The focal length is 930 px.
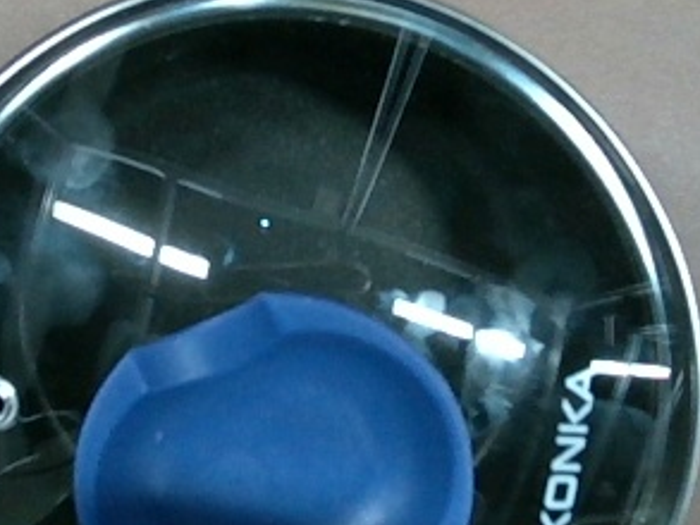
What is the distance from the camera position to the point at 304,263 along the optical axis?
20.7cm

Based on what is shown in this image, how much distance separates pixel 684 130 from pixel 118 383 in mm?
195

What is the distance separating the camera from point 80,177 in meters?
0.195

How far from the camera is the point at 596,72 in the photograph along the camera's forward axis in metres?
0.266

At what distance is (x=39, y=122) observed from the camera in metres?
0.187

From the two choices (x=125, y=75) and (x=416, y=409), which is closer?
(x=416, y=409)

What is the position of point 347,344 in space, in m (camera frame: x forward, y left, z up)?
(0.133, 0.001, -0.012)

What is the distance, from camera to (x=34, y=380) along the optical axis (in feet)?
0.644

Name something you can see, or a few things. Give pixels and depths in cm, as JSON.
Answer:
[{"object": "lid", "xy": [287, 363], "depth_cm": 13.4}, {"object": "blue knob", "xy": [273, 473], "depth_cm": 13.7}]

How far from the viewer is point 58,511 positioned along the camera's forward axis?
196 millimetres

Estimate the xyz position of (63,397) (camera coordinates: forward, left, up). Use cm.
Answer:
(19.7, 6.3, -2.9)

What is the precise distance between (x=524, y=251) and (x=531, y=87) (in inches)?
1.34

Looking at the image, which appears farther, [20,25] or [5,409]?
[20,25]

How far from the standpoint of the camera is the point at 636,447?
191mm

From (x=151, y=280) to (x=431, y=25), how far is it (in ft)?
0.261

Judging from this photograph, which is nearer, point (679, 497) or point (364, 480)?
point (364, 480)

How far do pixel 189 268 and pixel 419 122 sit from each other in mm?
59

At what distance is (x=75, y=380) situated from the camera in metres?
0.197
